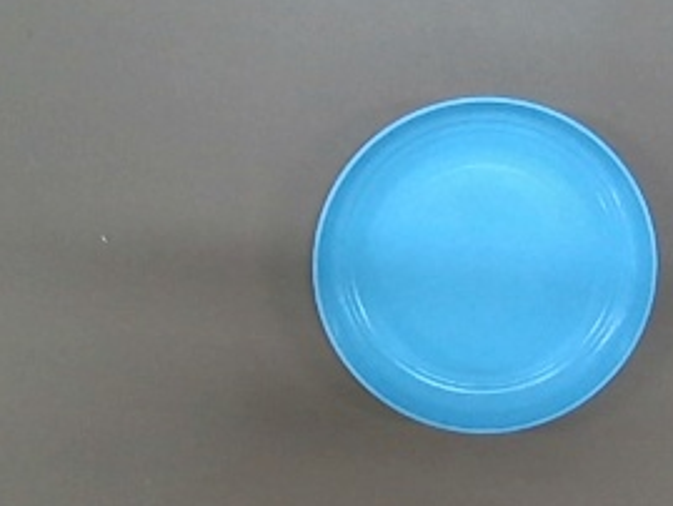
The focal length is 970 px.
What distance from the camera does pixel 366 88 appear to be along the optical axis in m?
0.560

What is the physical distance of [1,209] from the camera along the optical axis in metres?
0.591

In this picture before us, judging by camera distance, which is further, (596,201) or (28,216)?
(28,216)

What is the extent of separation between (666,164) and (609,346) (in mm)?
112

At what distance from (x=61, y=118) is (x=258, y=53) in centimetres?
12.2

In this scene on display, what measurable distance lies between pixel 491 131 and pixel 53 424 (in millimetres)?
322

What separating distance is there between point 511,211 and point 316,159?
118mm

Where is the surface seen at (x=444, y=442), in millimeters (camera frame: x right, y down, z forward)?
(67, 117, 595)

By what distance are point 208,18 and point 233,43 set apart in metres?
0.020

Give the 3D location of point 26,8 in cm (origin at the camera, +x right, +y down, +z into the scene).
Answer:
(-17.5, -13.8, 56.8)

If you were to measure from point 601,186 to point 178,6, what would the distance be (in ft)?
0.857

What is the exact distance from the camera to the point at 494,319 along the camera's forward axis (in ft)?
1.875

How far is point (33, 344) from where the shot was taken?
60.5 cm

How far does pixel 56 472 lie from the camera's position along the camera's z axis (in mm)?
620

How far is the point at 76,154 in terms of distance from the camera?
1.907 ft

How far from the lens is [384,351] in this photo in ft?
1.888

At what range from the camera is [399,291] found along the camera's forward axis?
22.53 inches

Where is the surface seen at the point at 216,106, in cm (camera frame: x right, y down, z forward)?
(-6.8, -8.4, 56.9)

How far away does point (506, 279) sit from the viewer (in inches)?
22.31
